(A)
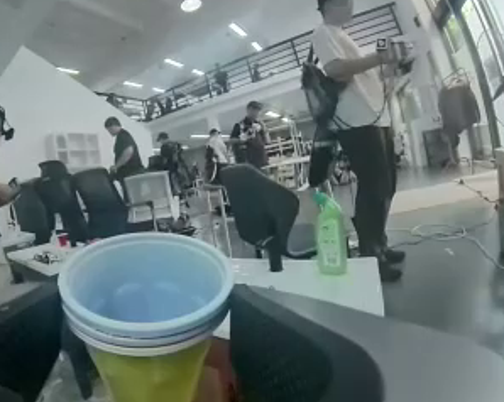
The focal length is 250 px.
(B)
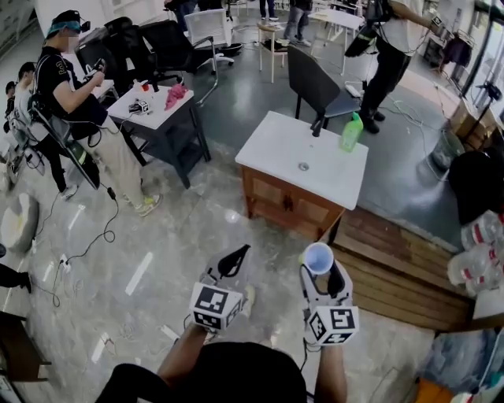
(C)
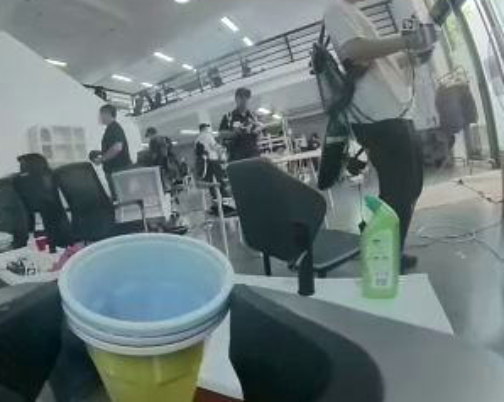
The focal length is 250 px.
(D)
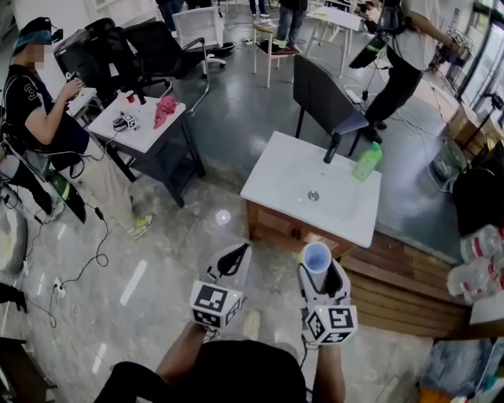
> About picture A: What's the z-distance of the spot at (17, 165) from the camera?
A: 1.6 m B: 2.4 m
B
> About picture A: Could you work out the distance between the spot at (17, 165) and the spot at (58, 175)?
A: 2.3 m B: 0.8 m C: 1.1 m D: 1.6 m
D
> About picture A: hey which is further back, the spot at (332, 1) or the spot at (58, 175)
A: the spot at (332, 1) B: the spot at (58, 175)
B
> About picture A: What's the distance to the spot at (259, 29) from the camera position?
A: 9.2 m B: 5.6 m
B
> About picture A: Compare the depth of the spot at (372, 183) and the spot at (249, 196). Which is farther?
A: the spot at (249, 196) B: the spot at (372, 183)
B
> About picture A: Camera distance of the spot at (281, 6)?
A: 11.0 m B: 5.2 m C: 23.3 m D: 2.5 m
B
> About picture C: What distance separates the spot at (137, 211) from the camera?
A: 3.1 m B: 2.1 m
B
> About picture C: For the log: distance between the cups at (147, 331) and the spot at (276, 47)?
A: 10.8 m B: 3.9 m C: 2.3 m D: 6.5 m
D
